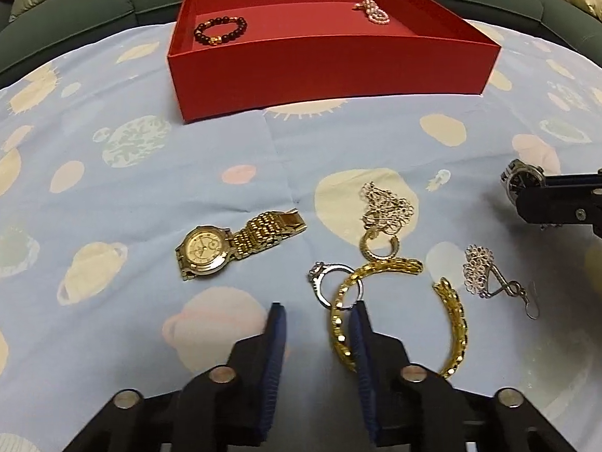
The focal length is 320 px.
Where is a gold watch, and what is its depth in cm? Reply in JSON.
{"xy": [208, 247], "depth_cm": 13.2}
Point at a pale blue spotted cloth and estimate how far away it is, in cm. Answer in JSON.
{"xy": [46, 296], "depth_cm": 11.9}
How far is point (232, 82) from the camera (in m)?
0.176
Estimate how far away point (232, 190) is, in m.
0.161
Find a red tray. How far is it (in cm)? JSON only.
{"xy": [306, 45], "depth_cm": 16.7}
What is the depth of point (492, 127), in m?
0.209
